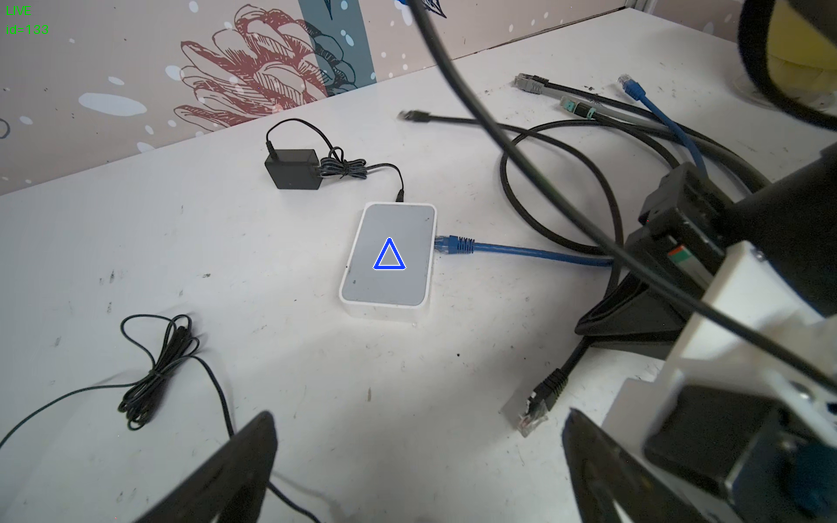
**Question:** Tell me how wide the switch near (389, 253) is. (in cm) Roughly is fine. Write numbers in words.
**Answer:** seven centimetres

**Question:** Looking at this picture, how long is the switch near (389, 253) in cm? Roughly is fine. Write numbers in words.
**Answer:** eleven centimetres

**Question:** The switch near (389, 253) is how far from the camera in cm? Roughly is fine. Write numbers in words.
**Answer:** twenty-five centimetres

